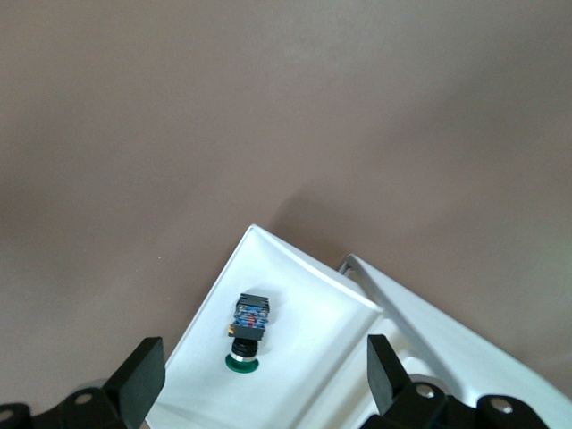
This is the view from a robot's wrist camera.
[INFO] the button at (249, 325) distance from lens: 0.365 m
[INFO] depth reading for the spot at (340, 402): 0.382 m
[INFO] the tray at (304, 295) to the button at (249, 325) straight line: 0.070 m
